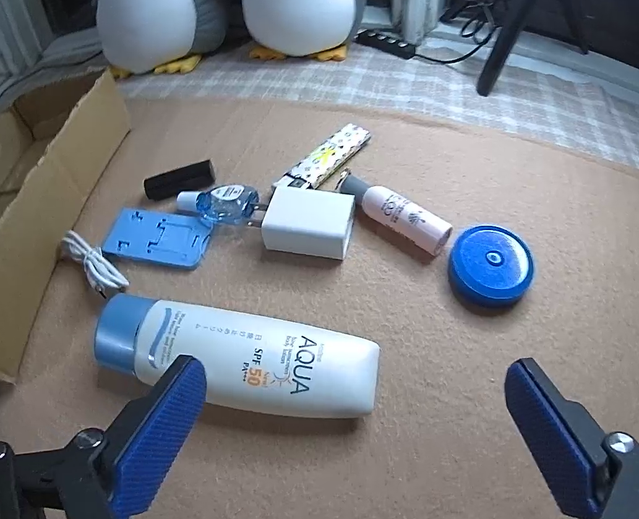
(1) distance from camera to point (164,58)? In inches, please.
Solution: Depth: 14.4 in.
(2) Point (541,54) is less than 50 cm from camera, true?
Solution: yes
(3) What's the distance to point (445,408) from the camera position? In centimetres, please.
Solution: 16.7 cm from the camera.
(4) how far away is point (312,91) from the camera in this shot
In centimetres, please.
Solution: I'd estimate 32.4 cm.
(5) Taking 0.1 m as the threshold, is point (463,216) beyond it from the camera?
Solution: yes
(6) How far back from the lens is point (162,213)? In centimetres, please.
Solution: It's roughly 25.3 cm from the lens.
